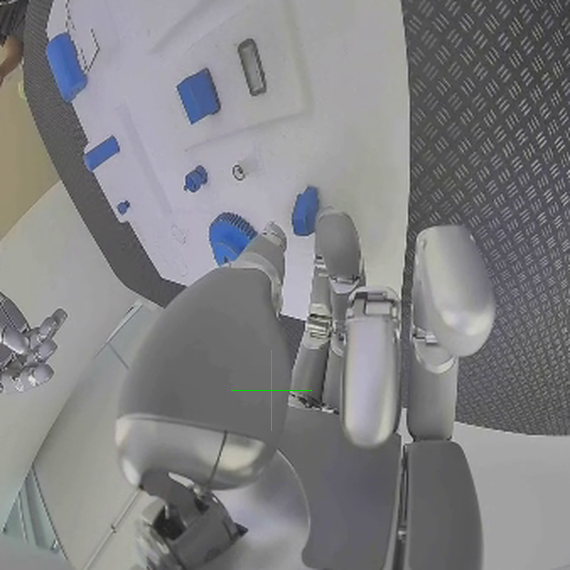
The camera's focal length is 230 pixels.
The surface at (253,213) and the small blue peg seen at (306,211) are 0.06 metres apart.
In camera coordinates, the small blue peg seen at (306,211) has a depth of 0.13 metres.
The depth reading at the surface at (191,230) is 0.23 metres.
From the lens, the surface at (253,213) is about 0.18 metres away.
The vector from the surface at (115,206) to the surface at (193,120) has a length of 0.24 metres.
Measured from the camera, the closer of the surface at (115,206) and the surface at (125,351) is the surface at (115,206).
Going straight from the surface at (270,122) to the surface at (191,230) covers 0.14 metres.
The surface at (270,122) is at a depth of 0.12 metres.
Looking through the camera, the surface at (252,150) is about 0.14 metres away.
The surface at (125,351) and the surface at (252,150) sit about 1.82 metres from each other.
